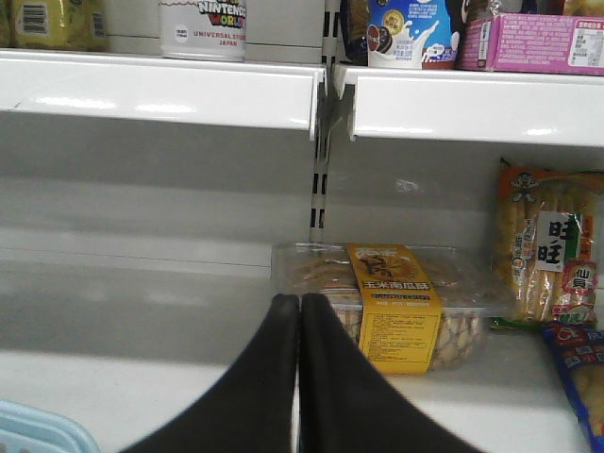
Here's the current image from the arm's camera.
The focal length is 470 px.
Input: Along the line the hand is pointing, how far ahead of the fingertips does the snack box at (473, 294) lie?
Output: 0.30 m
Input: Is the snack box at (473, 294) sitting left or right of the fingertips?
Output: right
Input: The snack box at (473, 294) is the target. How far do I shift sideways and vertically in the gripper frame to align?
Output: right 0.17 m, down 0.17 m
